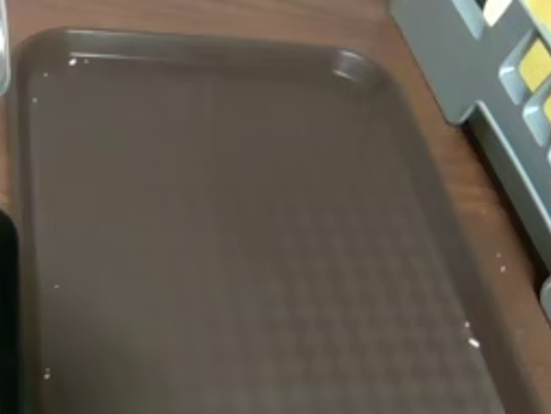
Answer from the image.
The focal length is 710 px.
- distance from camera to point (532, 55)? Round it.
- The depth is 55 cm.
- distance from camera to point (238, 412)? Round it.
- The depth is 38 cm.
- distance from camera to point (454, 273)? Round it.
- The depth is 50 cm.
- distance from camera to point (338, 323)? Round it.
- The depth is 44 cm.
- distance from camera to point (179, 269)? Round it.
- The depth is 43 cm.
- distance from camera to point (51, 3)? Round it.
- The depth is 54 cm.
